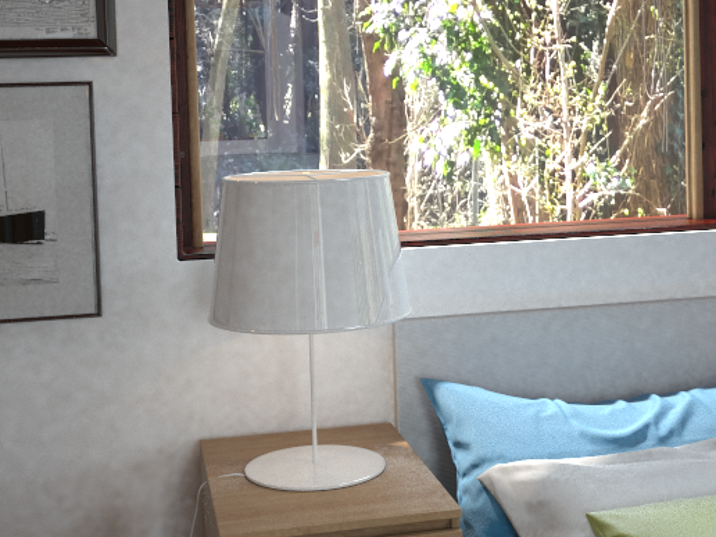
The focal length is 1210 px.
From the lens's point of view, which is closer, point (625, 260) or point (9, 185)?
point (9, 185)

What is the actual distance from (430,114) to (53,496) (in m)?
1.20

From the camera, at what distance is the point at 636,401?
108 inches

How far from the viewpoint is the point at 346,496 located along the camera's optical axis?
90.6 inches

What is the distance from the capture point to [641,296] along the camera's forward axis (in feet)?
9.51

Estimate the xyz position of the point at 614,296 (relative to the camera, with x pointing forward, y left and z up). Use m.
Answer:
(2.88, -0.61, -0.06)

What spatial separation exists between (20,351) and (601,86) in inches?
58.8

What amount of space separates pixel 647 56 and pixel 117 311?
4.66ft

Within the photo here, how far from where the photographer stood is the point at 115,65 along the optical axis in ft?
8.54

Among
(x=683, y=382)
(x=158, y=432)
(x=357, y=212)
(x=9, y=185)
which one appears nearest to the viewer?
(x=357, y=212)

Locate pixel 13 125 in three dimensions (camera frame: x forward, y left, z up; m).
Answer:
(2.54, 0.72, 0.30)

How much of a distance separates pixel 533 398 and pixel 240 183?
0.88m

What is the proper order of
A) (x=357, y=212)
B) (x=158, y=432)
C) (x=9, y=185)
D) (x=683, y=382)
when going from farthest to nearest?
(x=683, y=382), (x=158, y=432), (x=9, y=185), (x=357, y=212)

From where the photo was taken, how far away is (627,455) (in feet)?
8.02

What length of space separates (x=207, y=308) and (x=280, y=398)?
0.87 ft

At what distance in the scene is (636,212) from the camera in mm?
3017

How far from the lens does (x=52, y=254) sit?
2601mm

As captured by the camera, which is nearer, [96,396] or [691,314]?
[96,396]

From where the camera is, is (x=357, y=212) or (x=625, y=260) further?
(x=625, y=260)

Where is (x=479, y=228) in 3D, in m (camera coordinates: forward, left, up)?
(2.95, -0.30, 0.10)

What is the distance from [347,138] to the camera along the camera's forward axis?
9.38 feet

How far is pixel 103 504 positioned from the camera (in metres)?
2.73

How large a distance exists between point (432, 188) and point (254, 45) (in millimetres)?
544
